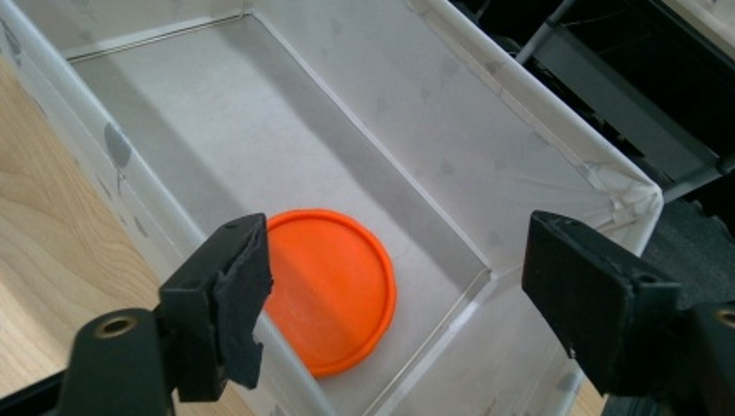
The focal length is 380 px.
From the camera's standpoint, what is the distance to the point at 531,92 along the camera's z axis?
11.81 inches

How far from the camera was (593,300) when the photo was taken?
0.072m

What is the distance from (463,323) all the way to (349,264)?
0.134m

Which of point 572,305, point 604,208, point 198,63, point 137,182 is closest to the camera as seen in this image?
point 572,305

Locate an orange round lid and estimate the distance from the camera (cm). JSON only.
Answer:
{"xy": [335, 290], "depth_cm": 33.9}

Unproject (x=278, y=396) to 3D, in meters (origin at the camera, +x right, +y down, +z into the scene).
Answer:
(-0.038, 0.080, 0.159)

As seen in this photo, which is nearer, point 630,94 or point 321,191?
point 321,191

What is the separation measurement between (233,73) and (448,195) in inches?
11.11

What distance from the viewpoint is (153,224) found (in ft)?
0.548

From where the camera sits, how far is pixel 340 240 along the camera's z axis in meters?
0.359

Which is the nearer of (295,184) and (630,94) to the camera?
(295,184)

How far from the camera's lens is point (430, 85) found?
37.0 centimetres

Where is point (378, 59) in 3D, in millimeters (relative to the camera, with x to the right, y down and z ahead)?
(12, -156, 396)

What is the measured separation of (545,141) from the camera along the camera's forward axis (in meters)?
0.317

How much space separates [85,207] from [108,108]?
10.8cm

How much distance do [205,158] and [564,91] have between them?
1710mm

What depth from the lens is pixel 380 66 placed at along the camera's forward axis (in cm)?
39.9

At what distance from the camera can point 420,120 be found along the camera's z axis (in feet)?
1.311
